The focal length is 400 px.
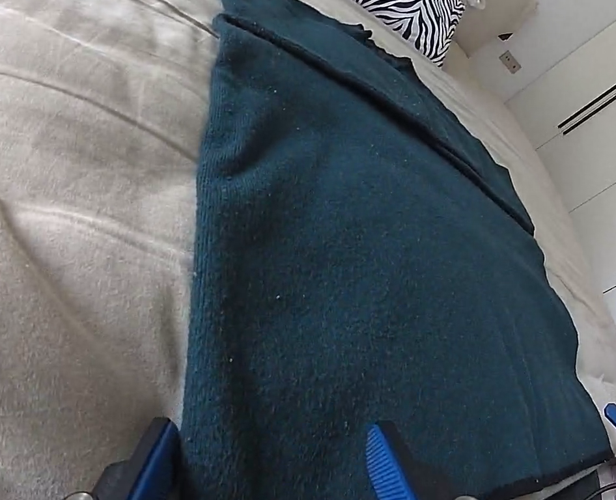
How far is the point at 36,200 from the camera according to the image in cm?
11.4

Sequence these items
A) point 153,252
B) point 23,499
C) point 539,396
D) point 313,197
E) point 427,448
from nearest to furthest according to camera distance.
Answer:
point 23,499 < point 153,252 < point 427,448 < point 313,197 < point 539,396

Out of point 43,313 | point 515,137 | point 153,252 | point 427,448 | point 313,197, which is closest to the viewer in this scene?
point 43,313

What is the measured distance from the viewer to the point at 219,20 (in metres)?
0.264

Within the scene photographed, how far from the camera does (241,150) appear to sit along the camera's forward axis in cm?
19.0

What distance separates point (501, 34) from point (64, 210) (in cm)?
267.7

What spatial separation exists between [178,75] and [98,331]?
0.511ft

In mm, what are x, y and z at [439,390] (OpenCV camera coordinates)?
(70, 70, 190)

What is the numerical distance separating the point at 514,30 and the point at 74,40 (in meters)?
2.653

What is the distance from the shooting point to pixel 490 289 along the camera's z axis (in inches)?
11.67

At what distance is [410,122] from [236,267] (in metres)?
0.297

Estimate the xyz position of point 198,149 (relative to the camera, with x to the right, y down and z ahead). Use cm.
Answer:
(-5.1, -5.0, 18.3)

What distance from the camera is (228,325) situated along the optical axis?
0.136 meters

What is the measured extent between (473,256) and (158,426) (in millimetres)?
282

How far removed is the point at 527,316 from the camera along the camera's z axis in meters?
0.327

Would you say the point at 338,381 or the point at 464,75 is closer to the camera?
the point at 338,381

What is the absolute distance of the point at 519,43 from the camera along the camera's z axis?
6.843ft

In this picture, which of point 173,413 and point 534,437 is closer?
point 173,413

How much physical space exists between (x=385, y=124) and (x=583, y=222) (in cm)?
205.2

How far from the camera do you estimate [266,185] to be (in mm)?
189

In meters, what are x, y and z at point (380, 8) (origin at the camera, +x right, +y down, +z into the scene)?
(0.189, -0.602, 0.845)

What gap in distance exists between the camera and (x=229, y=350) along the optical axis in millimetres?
130
